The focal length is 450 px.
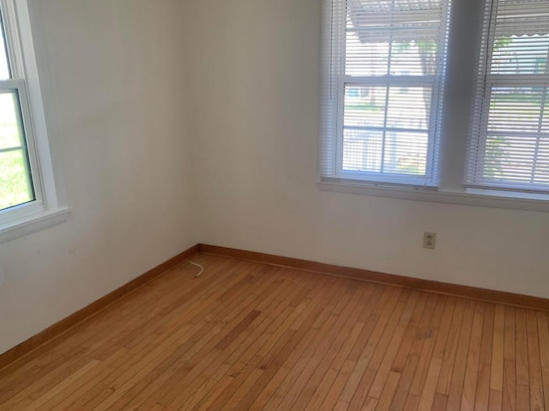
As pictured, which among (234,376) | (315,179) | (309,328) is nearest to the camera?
(234,376)

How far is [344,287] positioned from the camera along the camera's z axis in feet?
10.2

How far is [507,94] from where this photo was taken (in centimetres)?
257

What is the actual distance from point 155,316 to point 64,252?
2.15 ft

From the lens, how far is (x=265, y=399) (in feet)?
6.70

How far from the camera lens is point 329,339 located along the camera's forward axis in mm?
2499

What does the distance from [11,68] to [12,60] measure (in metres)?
0.04

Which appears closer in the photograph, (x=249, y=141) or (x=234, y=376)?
(x=234, y=376)

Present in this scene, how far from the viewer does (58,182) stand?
247cm

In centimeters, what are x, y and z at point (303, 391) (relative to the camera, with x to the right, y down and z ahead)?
(14, 87, 209)

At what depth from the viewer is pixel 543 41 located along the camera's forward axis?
243 centimetres

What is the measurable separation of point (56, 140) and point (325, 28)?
1.75 meters

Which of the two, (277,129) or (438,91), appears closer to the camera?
(438,91)

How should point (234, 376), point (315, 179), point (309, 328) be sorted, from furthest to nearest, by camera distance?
point (315, 179)
point (309, 328)
point (234, 376)

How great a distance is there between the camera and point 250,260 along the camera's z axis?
3566 mm

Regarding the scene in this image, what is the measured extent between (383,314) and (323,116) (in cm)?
135

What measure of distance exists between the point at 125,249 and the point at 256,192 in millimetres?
1024

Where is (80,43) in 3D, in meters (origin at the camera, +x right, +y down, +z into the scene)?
(-1.07, -0.89, 2.49)

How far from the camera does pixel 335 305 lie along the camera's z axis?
9.43 feet

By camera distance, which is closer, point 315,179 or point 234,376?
point 234,376

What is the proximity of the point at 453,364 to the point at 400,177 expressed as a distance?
120cm

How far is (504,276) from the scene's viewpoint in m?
2.82

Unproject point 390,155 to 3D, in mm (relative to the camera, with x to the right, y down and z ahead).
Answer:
(755, -325, 2927)
